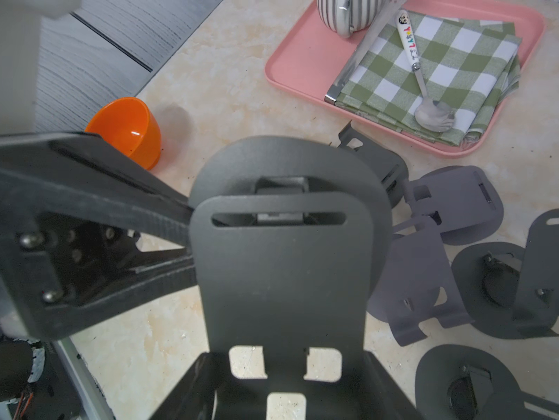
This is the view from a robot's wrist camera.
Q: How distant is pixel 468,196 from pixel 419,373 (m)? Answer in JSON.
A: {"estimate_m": 0.166}
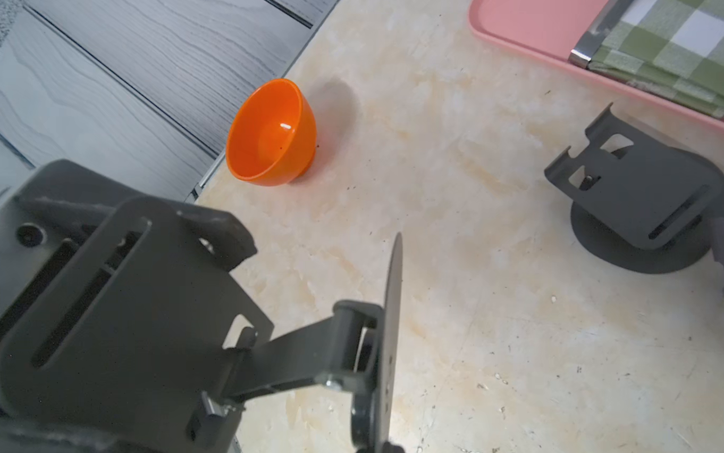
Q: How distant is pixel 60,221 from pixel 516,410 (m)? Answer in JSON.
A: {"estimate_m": 0.257}
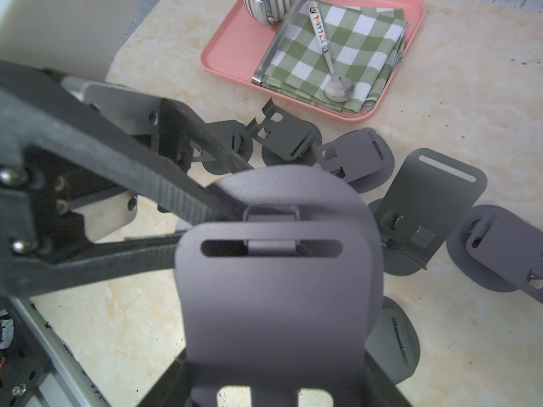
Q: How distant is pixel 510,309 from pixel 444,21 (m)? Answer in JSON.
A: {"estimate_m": 0.359}
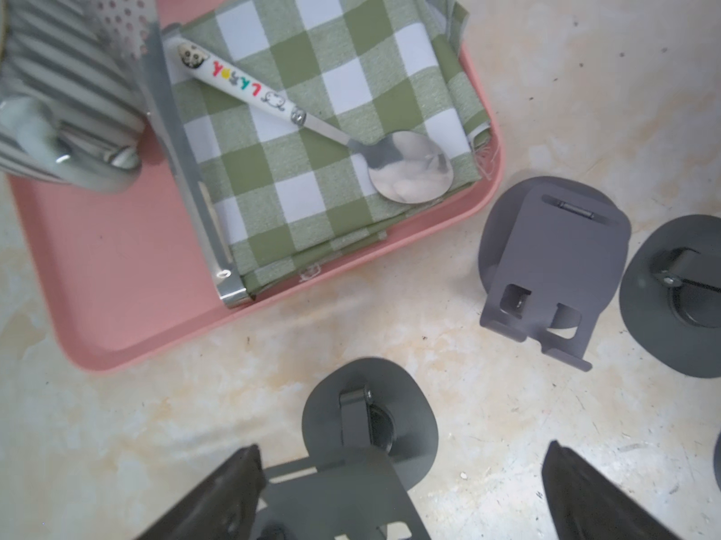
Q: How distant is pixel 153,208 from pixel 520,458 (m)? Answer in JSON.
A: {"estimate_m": 0.276}
